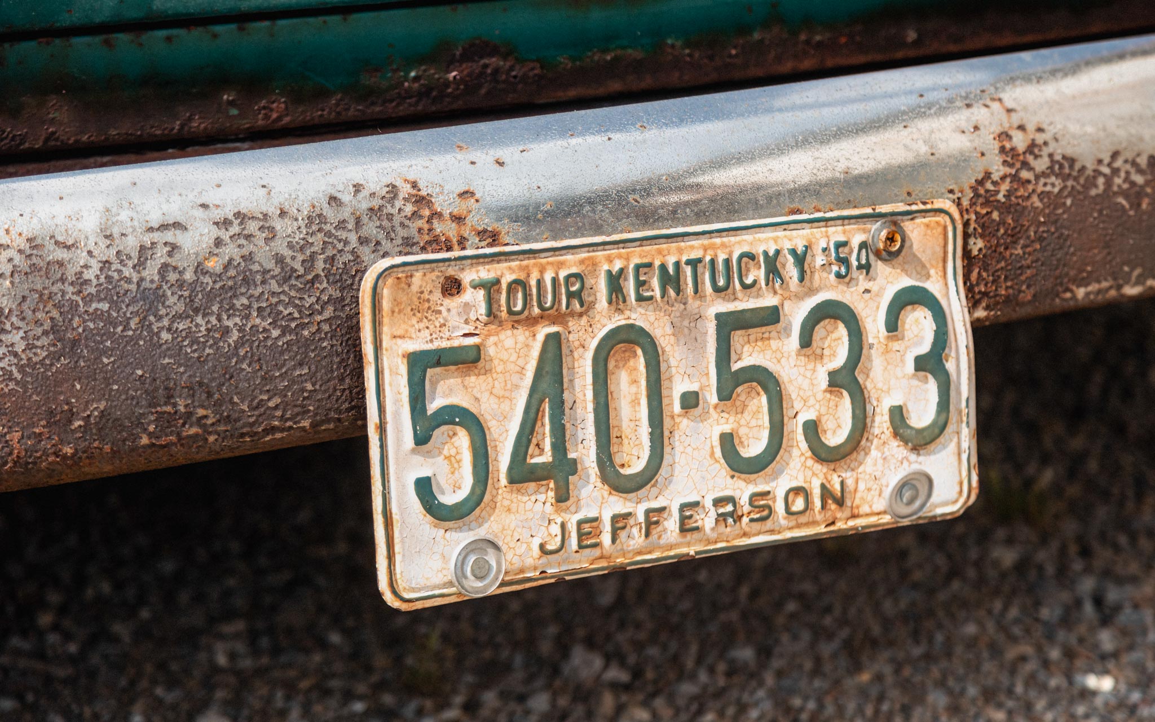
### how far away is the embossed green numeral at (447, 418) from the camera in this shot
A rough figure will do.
About 75 cm.

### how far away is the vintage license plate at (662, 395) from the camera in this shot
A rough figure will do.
About 78 cm.

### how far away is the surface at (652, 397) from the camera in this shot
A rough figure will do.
About 77 cm.

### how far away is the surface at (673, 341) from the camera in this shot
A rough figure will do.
About 77 cm.

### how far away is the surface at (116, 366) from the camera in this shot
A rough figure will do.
About 74 cm.

